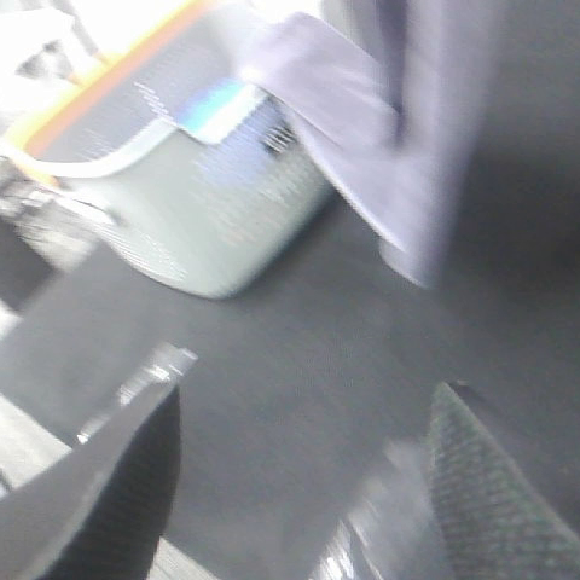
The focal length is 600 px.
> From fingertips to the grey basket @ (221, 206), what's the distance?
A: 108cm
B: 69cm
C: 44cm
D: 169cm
C: 44cm
